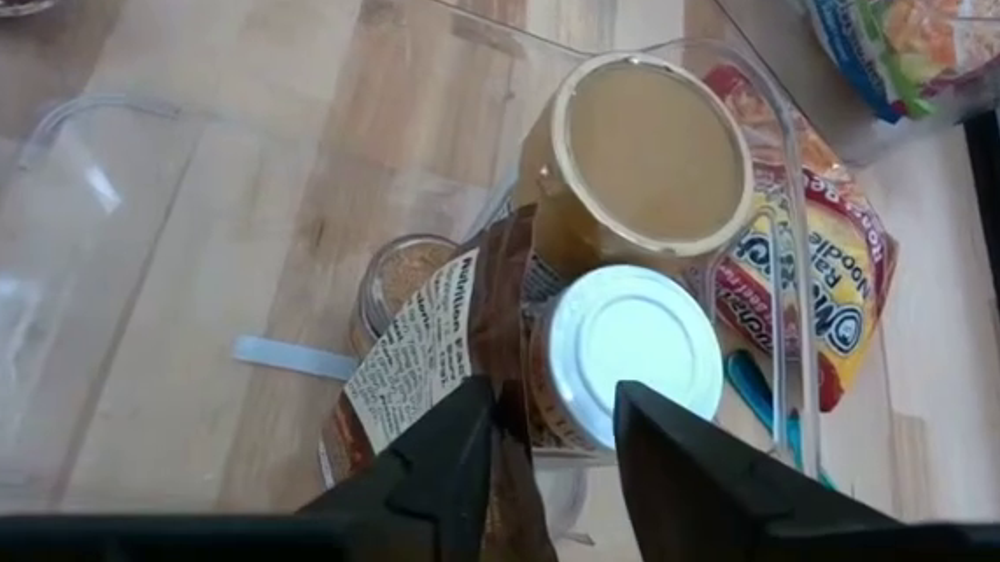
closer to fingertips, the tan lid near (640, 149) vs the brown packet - the brown packet
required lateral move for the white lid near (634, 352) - right
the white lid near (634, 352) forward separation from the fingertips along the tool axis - 2.1 cm
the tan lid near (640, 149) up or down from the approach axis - up
